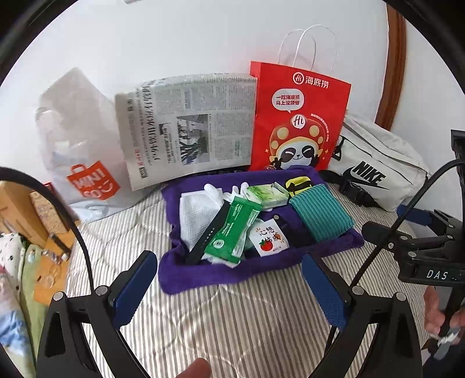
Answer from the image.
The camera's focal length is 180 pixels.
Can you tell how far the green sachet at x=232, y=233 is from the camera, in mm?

280mm

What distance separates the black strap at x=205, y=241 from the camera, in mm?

280mm

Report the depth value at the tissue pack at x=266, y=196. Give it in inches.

13.3in

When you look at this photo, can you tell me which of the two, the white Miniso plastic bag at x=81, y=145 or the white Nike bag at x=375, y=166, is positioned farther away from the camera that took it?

the white Nike bag

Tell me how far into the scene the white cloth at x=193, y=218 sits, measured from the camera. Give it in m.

0.302m

